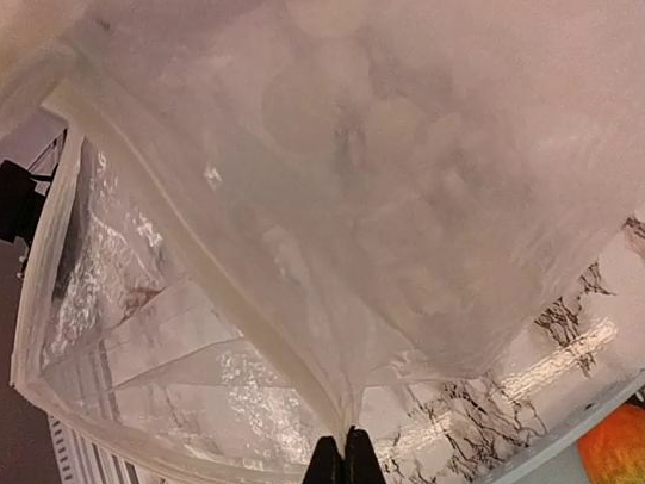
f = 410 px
Measured from the camera, the farther of pixel [569, 255] and the bag seen at [435, 200] is the bag seen at [435, 200].
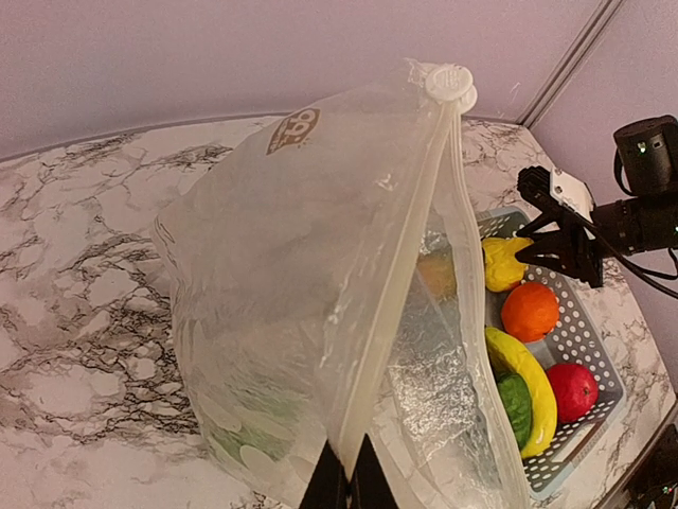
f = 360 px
Measured from the camera, the farther of pixel [624, 311] and pixel [567, 294] is pixel [624, 311].
